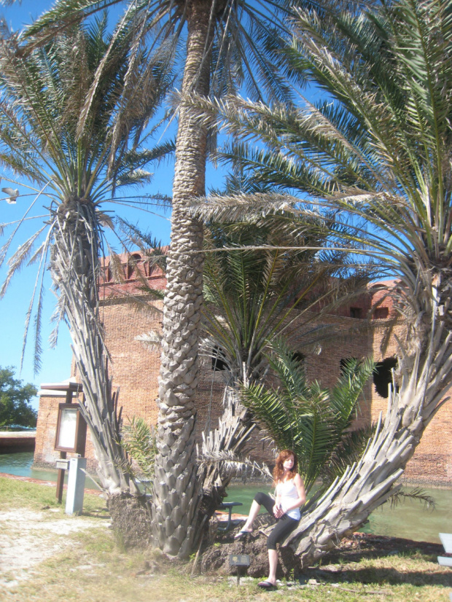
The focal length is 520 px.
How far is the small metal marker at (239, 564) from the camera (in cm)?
466.4
